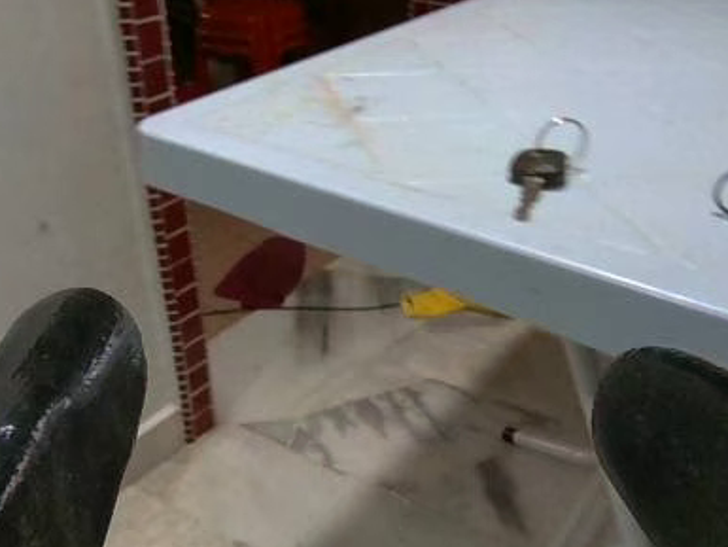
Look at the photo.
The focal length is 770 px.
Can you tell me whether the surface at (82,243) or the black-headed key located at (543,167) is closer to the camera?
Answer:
the black-headed key located at (543,167)
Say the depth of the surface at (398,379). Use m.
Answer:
1.418 m
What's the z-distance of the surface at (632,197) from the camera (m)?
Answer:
0.445 m
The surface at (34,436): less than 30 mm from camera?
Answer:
no
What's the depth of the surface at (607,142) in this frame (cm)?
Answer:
51.6 cm
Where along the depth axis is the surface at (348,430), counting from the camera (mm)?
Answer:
1299 mm
